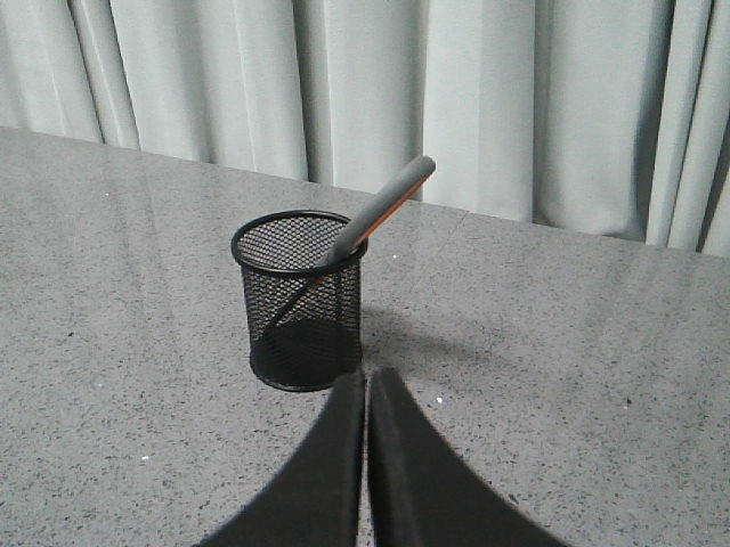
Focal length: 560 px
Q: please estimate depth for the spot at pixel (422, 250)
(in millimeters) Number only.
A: 560
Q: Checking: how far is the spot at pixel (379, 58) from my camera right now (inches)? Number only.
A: 24.1
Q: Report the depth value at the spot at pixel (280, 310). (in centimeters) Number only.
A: 35.1
